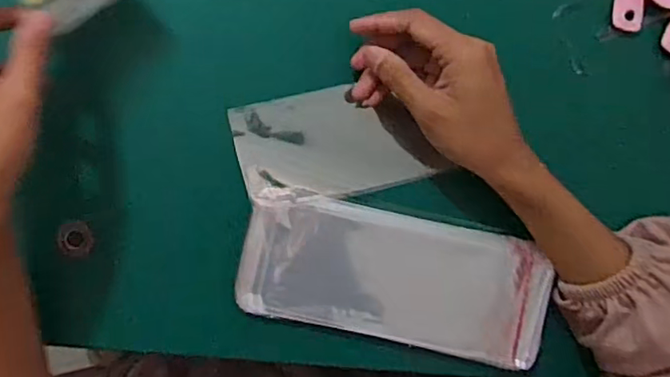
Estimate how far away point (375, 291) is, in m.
0.36
